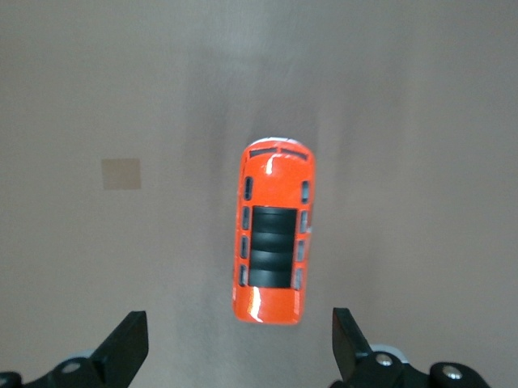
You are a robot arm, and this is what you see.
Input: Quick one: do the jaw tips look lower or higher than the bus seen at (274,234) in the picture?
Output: lower
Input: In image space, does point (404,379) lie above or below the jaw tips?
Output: below
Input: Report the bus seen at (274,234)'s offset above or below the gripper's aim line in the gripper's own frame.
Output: 3.7 cm up
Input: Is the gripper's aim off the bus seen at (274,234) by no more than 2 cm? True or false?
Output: false
